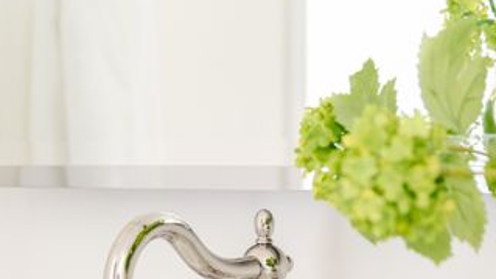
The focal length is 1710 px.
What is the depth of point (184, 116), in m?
1.47
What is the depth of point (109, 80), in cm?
150.8
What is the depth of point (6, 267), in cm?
160.1
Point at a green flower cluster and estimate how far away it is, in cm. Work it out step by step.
Pixel: (384, 173)
Endpoints: (303, 117), (450, 222)
Apparent size = √((450 - 303)² + (222 - 117)²) = 181 px
True size ≈ 10.7 cm
Depth = focal length · true size / apparent size = 1710 · 10.7 / 181 = 101.1 cm
